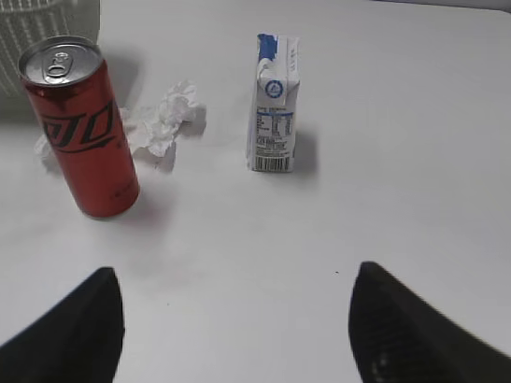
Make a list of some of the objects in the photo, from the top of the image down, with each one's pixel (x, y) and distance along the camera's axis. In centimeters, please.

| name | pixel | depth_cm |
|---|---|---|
| red soda can | [65, 79] | 29.0 |
| crumpled white tissue | [154, 129] | 43.9 |
| white milk carton | [271, 143] | 39.8 |

